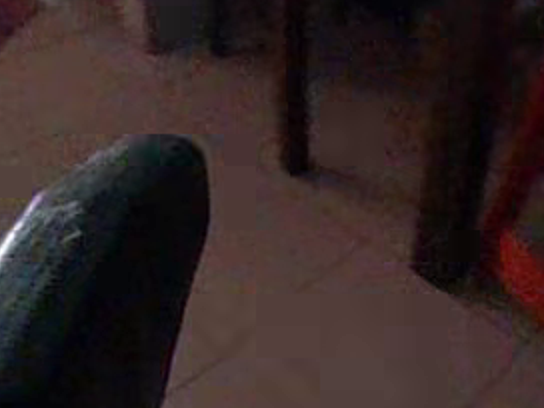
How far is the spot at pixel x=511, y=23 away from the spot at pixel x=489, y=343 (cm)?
about 39.9 centimetres
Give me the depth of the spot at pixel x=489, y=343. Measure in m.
about 1.008 metres
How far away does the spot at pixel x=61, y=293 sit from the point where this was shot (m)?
about 0.072 metres
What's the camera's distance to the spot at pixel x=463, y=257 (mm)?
about 1060 millimetres
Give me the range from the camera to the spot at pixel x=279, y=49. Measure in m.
about 1.132 metres
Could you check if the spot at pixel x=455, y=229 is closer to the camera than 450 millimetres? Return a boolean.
false
